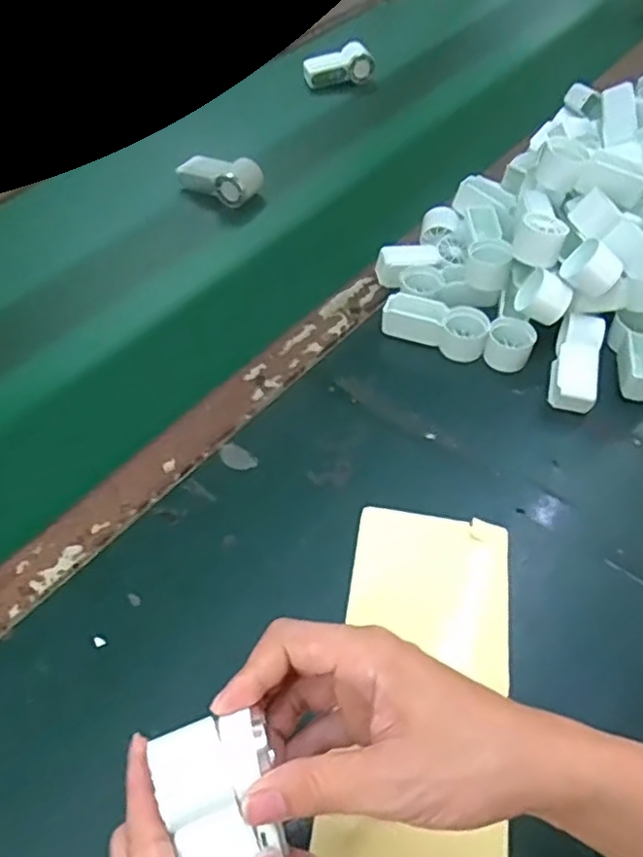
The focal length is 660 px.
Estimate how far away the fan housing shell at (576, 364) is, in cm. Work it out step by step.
Endpoints: (582, 315), (570, 412)
Physical size ~ 8.3 cm
Size in pixels = sqrt((582 - 570)**2 + (412 - 315)**2) = 98 px
Depth = focal length * physical size / size in pixels = 660 * 8.3 / 98 = 55.9 cm
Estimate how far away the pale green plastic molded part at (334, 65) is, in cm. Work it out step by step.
Endpoints: (305, 82), (372, 55)
Physical size ~ 10.0 cm
Size in pixels = sqrt((372 - 305)**2 + (82 - 55)**2) = 72 px
Depth = focal length * physical size / size in pixels = 660 * 10.0 / 72 = 91.7 cm
